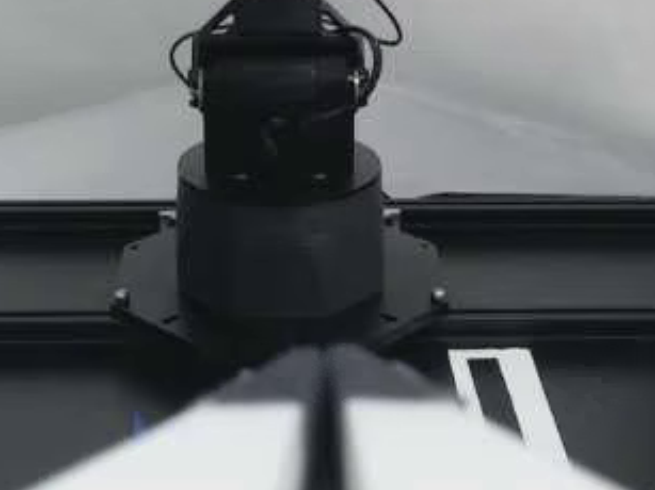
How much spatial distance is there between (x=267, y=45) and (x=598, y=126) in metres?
0.452

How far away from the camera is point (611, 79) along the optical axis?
3.322 ft

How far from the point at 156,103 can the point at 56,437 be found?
437mm

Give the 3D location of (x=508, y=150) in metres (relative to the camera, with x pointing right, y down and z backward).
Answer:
(0.139, -0.073, -1.052)

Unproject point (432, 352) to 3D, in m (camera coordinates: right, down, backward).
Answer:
(0.060, 0.063, -0.788)

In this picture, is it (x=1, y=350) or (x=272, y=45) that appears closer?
(x=272, y=45)

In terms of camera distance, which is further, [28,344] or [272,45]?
[28,344]

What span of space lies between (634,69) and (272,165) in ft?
1.384

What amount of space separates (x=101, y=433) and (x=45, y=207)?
0.277 metres

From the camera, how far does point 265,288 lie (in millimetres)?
707

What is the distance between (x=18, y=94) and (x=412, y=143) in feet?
1.016

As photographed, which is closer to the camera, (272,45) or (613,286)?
(272,45)

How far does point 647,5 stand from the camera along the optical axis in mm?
977

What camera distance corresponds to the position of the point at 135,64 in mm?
1079

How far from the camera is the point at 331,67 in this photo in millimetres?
651

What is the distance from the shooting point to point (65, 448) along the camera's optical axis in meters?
0.708

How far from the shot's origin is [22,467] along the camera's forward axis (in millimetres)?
692

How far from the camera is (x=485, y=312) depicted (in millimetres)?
810

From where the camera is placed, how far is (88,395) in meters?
0.753

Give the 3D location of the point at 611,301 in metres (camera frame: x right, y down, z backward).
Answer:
(0.178, 0.036, -0.856)

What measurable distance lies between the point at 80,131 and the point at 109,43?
72 millimetres
